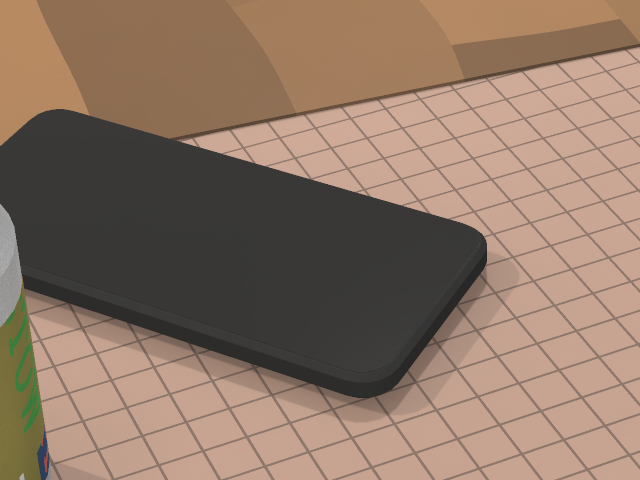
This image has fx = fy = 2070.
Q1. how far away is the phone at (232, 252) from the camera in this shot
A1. About 0.553 meters.

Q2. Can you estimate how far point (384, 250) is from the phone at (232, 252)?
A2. About 0.041 meters.

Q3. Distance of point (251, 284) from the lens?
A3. About 0.542 meters.

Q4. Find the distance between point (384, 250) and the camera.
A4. About 0.552 meters.

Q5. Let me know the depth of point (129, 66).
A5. About 0.644 meters.

